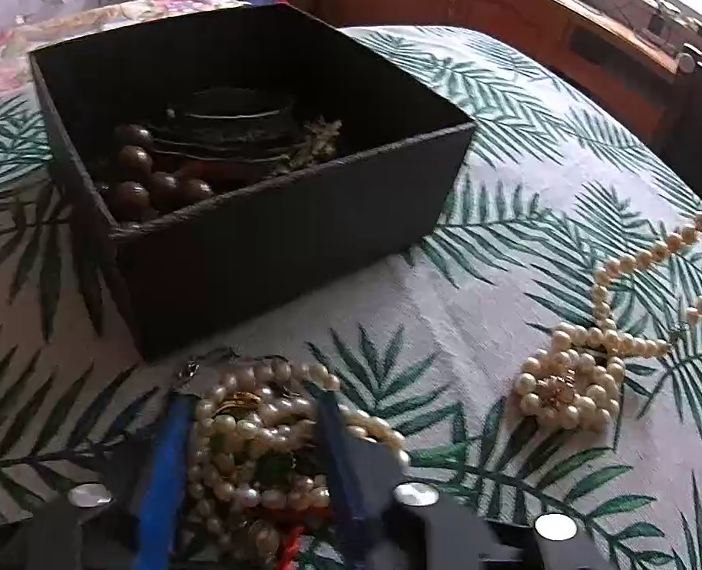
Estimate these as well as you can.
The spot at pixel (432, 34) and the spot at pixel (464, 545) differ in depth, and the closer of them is the spot at pixel (464, 545).
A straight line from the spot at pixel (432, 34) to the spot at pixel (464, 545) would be 412 millimetres long.
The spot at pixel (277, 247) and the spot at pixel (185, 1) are 1322 millimetres apart.
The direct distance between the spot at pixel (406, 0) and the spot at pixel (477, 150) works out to 1431 millimetres.
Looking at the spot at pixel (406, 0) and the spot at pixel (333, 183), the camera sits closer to the spot at pixel (333, 183).
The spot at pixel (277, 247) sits 131 millimetres from the camera.
